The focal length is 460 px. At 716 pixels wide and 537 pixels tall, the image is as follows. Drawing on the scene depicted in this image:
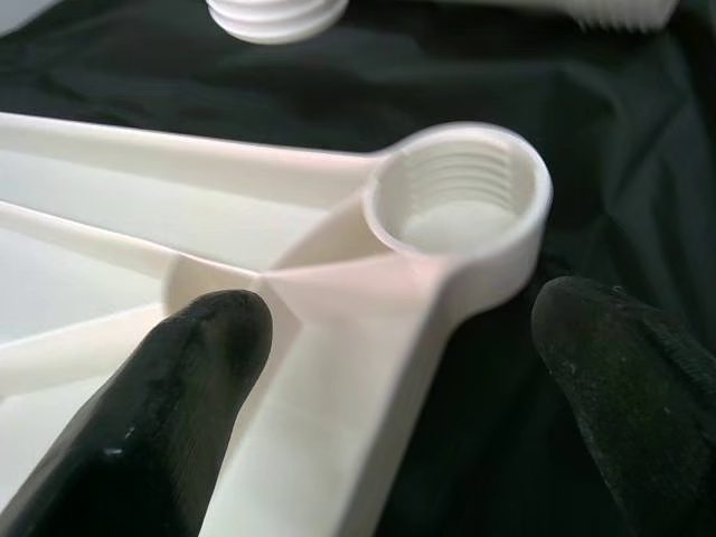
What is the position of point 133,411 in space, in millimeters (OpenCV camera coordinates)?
(-29, 18, 58)

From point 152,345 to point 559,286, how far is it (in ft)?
0.26

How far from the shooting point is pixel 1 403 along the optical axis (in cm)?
19.1

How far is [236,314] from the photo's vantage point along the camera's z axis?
0.09 meters

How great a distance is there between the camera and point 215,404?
74mm

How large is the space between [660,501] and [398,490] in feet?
0.32

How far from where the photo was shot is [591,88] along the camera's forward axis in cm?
21.2

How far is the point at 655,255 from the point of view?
17.3 centimetres

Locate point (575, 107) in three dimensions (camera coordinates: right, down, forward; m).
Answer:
(0.099, -0.074, 0.209)

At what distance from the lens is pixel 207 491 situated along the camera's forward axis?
7.0 centimetres

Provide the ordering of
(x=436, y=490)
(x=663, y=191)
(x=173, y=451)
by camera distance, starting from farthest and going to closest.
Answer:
(x=663, y=191), (x=436, y=490), (x=173, y=451)

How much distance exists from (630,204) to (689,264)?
32mm

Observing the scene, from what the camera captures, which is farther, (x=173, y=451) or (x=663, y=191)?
(x=663, y=191)

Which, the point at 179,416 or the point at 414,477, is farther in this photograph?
the point at 414,477

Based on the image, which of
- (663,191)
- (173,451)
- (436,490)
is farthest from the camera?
(663,191)

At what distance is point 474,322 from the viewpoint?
0.17 meters

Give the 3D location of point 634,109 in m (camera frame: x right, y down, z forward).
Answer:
(0.123, -0.071, 0.203)

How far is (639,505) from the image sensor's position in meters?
0.07

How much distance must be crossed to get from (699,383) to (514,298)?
0.11 meters

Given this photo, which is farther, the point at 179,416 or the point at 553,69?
the point at 553,69

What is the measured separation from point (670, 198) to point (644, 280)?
0.136 ft

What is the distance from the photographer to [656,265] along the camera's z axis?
17.1cm

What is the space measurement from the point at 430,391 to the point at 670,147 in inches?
5.78
